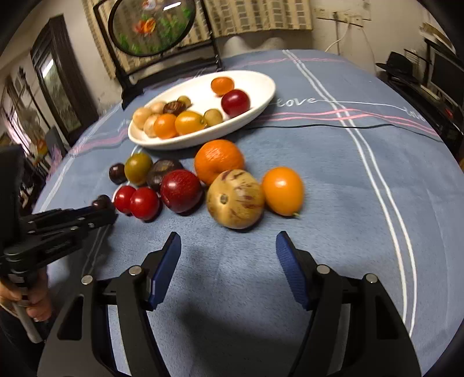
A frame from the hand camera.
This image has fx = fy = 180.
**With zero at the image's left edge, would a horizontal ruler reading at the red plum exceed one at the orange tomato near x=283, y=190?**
No.

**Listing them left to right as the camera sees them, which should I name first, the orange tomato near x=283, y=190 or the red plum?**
The red plum.

